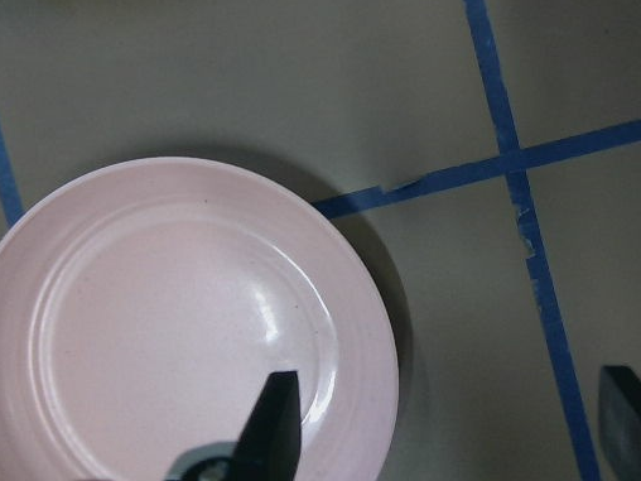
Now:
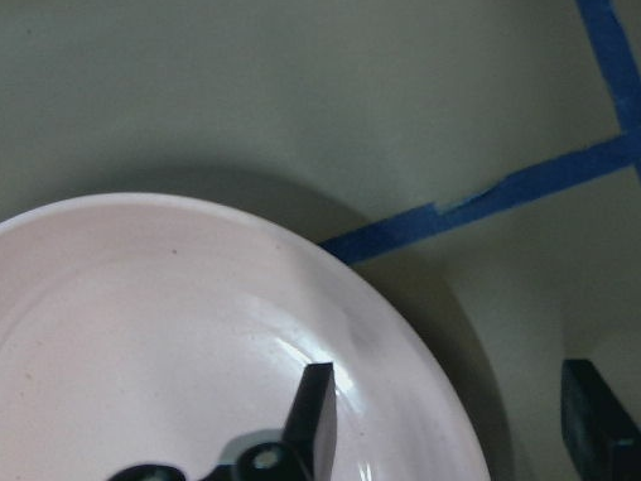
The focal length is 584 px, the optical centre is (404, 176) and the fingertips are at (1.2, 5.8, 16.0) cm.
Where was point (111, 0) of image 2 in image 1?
[181, 31]
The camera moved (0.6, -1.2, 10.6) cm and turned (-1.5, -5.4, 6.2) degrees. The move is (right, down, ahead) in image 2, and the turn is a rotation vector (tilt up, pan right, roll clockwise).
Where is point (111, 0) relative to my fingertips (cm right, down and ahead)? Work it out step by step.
Match in image 1: (181, 31)
Lens distortion: small
Corrected for the turn = (181, 31) rotated by (1.5, 5.4, -6.2) degrees = (226, 41)
Disparity in x = 226 - 111 = 115 px
Pixels from centre = 226 - 404 = -178 px
Depth = (focal length * move right - pixels from centre * move ahead) / disparity = (584 * 0.6 - (-178) * 10.6) / 115 = (350.4 - (-1886.8)) / 115 = 2237.2 / 115 = 19.5 cm
Right of the camera = (x - centre x) * depth / focal length = (111 - 404) * 19.5 / 584 = -9.8 cm
Down from the camera = (y - centre y) * depth / focal length = (0 - 176) * 19.5 / 584 = -5.9 cm
From the fingertips = (right, down, depth) - fingertips = (-9.8, -5.9, 19.5) - (1.2, 5.8, 16.0) = (-11.0, -11.7, 3.5) cm
Between the fingers? no
